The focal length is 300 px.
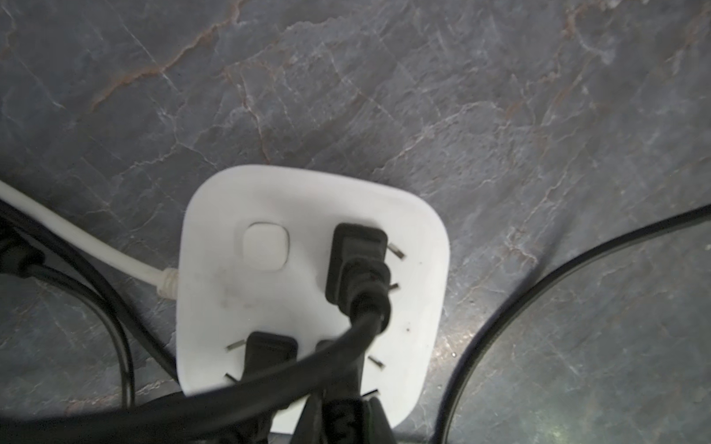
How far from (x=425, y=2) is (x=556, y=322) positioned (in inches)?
6.04

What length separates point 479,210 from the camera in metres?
0.14

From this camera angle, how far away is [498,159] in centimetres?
13.8

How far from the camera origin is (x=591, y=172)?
0.471 ft

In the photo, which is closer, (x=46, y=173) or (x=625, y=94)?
(x=46, y=173)

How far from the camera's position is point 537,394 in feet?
0.52

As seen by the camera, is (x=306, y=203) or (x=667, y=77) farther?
(x=667, y=77)

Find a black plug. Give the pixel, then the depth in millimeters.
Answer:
(342, 434), 72 millimeters

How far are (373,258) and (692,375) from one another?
8.09 inches

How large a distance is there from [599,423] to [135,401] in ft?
0.81

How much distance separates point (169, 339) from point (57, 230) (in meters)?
0.06

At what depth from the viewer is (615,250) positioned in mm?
144

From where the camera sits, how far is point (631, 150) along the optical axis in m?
0.14

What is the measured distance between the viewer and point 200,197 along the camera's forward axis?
9.8 cm

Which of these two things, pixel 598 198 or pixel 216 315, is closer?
pixel 216 315

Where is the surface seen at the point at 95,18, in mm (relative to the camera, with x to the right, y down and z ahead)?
(-99, -72, 113)

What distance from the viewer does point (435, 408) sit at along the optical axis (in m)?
0.15

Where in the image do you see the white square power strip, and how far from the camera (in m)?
(216, 302), 0.104 m

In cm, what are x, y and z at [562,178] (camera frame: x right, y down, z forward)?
(9.5, -1.8, 14.2)
